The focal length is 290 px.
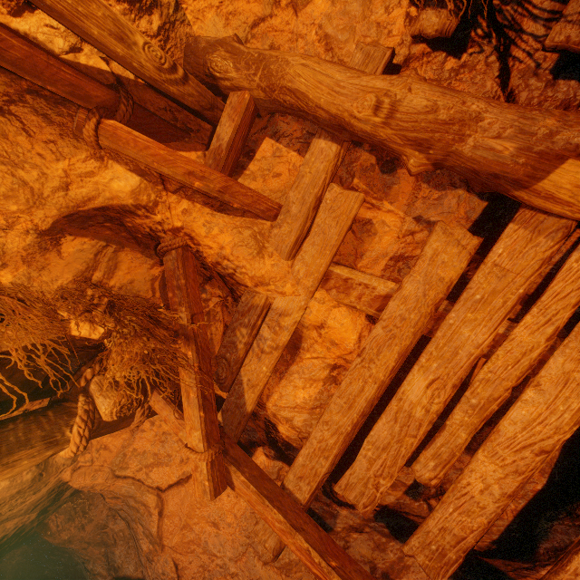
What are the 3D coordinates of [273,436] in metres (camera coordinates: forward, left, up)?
(2.52, 0.15, -1.27)

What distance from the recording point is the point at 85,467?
3.07m

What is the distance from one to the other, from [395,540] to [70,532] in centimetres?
383

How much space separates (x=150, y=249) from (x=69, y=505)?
3.58m

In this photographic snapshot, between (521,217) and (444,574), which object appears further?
(444,574)

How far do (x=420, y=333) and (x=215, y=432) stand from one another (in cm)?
158

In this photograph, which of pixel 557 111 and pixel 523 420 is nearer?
pixel 557 111

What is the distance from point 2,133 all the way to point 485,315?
9.03 ft

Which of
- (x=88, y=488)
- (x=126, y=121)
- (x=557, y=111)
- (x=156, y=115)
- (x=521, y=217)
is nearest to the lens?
(x=557, y=111)

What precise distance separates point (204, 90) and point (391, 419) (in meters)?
2.50

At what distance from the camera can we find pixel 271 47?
7.44 feet

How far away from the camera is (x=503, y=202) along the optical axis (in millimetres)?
1769

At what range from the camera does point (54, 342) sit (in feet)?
6.97

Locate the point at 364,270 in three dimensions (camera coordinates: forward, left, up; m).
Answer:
(2.11, -0.54, 0.14)

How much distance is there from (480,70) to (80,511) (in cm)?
581

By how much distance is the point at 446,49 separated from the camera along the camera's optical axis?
1.77 metres

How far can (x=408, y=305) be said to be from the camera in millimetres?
1715

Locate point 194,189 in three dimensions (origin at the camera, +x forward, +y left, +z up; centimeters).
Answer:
(215, 71, 74)

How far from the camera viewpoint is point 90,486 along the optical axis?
10.0ft

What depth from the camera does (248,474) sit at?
210 cm

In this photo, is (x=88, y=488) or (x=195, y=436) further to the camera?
(x=88, y=488)

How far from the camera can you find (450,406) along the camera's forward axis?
190 cm

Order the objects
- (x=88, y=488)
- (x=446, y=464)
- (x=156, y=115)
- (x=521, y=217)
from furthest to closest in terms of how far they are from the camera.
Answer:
(x=88, y=488) > (x=156, y=115) > (x=446, y=464) > (x=521, y=217)
